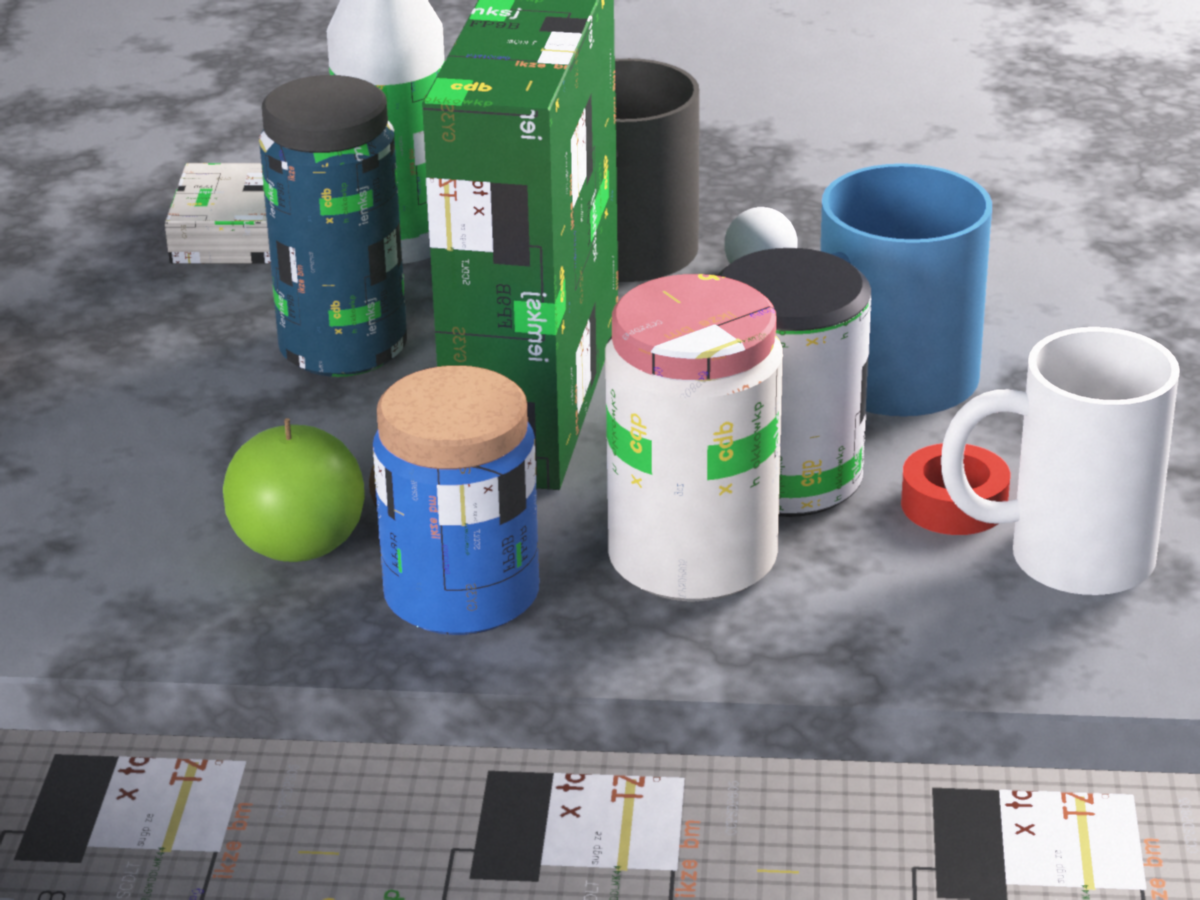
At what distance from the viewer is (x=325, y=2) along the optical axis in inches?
70.56

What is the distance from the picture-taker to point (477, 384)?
3.858 feet

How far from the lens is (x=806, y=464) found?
4.102ft

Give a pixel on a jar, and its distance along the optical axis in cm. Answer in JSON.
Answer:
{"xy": [333, 224], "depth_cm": 133.0}

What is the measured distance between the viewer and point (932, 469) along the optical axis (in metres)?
1.281

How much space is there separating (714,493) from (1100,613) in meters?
0.185

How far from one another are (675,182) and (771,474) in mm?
295

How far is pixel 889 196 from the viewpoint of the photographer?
53.84 inches

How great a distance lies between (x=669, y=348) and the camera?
3.756 ft

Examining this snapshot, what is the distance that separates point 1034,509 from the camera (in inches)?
47.56

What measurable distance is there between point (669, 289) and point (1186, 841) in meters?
1.277

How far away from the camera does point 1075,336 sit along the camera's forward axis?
3.975ft

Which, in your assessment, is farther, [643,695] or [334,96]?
[334,96]

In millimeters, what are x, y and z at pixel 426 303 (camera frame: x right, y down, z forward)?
(-94, -80, 1448)

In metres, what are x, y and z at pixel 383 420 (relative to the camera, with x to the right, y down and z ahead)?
(-0.094, -0.013, 1.154)

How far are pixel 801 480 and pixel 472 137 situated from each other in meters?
0.225

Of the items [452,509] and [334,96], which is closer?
[452,509]

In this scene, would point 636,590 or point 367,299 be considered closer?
point 636,590
